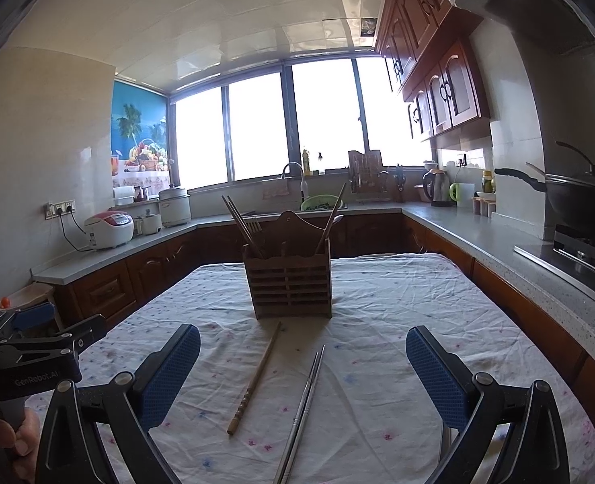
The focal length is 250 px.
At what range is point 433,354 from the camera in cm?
7.9

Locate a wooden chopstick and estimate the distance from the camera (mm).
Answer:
(255, 378), 281 mm

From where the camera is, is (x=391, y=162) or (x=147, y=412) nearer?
(x=147, y=412)

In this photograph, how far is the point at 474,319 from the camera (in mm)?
324

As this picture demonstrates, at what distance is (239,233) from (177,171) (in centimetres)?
140.1

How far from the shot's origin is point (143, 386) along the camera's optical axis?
59mm

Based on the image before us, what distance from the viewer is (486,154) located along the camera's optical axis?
1112mm

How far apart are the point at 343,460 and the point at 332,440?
28mm

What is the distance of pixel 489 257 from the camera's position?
46.5cm

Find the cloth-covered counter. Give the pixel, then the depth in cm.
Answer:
(397,299), 44.7 cm

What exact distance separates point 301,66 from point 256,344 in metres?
2.526

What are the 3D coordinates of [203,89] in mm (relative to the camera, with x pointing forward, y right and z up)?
(2165, -1010, 1657)

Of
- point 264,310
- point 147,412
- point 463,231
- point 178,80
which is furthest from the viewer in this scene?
point 178,80

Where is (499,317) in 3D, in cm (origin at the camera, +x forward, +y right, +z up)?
(30.6, 34.6, -12.5)

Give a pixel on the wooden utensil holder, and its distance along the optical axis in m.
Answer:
(289,286), 0.424 m

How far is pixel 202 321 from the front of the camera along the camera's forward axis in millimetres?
438

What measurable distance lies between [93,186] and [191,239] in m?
0.888

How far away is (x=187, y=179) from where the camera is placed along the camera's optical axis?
97.73 inches

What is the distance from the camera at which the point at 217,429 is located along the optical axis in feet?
0.652
